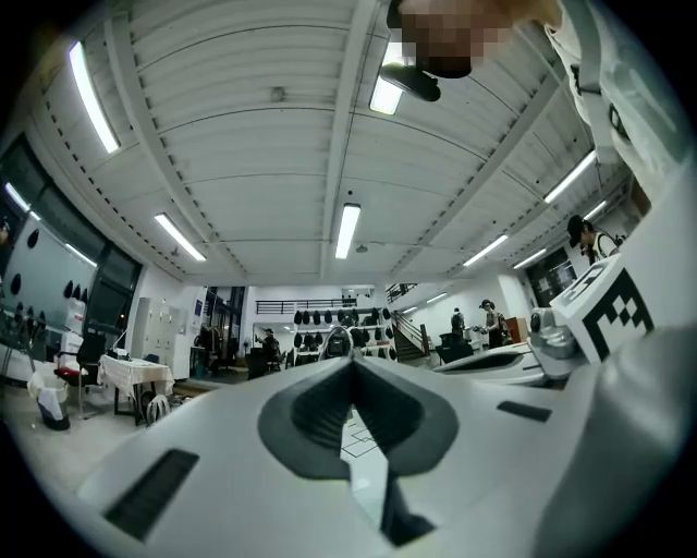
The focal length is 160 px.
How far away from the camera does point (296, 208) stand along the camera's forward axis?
81.62 inches

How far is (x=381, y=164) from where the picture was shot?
1.598m

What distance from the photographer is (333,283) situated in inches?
155.98

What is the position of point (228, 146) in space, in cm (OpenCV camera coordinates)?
(-119.8, -129.9, 113.6)

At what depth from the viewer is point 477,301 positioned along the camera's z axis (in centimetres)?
408.8

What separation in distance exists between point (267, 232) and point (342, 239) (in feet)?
4.059

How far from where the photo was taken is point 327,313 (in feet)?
10.279

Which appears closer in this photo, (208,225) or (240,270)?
(208,225)

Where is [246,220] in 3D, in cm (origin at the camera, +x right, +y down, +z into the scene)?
(-151.0, -84.2, 211.4)

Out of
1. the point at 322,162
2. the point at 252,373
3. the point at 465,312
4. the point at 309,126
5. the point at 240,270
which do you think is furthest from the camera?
the point at 465,312

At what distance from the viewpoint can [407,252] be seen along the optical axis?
3475mm

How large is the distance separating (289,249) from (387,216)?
1807 millimetres

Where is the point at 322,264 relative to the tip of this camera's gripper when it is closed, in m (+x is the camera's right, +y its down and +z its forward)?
(-0.544, -0.328, 3.159)

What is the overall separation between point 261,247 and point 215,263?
1261 millimetres

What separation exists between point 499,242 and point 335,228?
3.134 meters

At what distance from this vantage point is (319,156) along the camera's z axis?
145.2 centimetres

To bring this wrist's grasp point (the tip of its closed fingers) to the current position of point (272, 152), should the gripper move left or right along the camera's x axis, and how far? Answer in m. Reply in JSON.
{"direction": "left", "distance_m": 0.776}

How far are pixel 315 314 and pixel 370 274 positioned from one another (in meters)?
1.805

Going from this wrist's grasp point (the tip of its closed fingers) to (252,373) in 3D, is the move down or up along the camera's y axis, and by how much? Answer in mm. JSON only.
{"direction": "down", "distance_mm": 1666}

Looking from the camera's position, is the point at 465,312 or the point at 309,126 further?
the point at 465,312

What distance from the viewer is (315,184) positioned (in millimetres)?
1769

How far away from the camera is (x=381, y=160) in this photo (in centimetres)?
156.0

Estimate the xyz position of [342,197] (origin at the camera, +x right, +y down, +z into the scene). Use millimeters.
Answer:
(-91, -1044, 2011)

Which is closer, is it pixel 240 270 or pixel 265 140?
pixel 265 140

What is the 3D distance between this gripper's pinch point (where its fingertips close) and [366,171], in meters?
2.030

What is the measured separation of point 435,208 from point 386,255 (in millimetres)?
1480

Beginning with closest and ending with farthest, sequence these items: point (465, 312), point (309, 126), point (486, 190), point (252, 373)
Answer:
point (309, 126) → point (486, 190) → point (252, 373) → point (465, 312)
